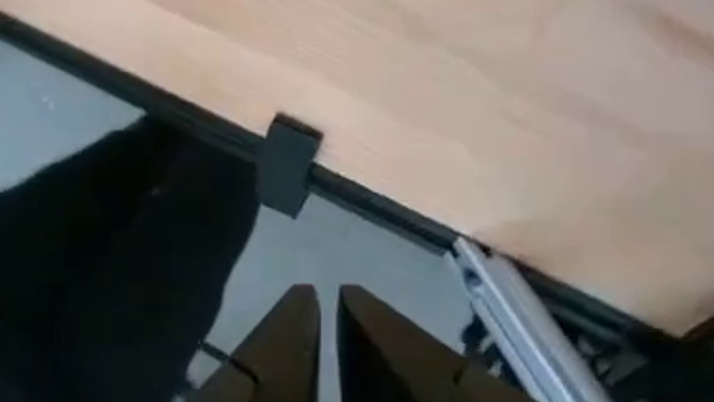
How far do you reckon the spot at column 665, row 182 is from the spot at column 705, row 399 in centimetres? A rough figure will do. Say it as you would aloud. Nine centimetres.
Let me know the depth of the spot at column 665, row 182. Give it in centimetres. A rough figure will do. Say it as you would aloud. Twenty-seven centimetres.
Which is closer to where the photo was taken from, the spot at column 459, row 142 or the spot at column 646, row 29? The spot at column 646, row 29.
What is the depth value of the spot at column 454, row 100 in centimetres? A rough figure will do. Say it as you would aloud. Twenty-seven centimetres.
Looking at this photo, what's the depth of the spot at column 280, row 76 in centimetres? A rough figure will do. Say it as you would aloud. Twenty-nine centimetres.
